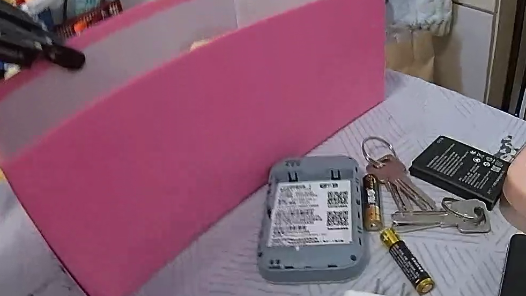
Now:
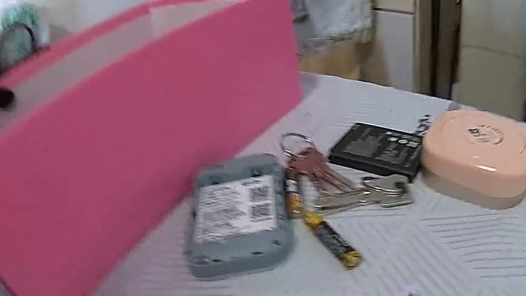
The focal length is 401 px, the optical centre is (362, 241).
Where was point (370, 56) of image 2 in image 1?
[445, 49]
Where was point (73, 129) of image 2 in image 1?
[151, 115]
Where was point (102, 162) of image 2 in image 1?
[179, 150]
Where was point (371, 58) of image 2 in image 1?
[447, 51]
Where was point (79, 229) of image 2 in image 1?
[147, 216]
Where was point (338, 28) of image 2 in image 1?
[416, 17]
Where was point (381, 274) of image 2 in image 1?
out of view
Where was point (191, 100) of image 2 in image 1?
[276, 93]
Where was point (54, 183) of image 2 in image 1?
[126, 168]
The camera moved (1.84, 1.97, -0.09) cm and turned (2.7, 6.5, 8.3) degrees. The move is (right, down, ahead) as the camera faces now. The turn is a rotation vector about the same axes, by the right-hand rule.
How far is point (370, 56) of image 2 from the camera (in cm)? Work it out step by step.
In image 1: (445, 49)
Lens distortion: too large to triangulate
Estimated depth: about 114.4 cm
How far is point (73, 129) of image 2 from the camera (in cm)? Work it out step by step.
In image 1: (151, 115)
Lens distortion: too large to triangulate
Estimated depth: about 15.6 cm
